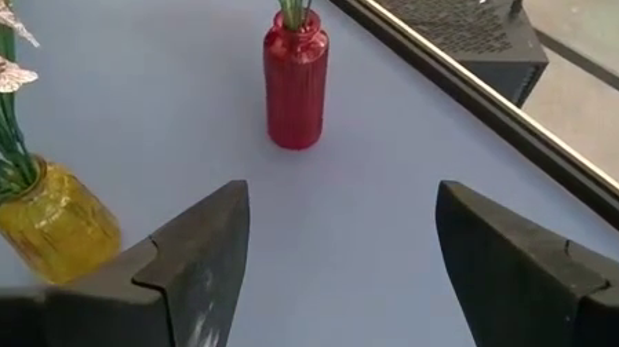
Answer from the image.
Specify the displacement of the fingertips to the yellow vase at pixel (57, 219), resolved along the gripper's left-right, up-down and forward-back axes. left: 0.174 meters, down: 0.106 meters, forward: 0.159 meters
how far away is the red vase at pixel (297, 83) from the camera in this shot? 0.354 meters
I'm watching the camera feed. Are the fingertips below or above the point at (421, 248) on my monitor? above
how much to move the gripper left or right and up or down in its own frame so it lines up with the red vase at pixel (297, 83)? left: 0.015 meters, down: 0.036 meters
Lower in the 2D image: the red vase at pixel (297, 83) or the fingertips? the fingertips
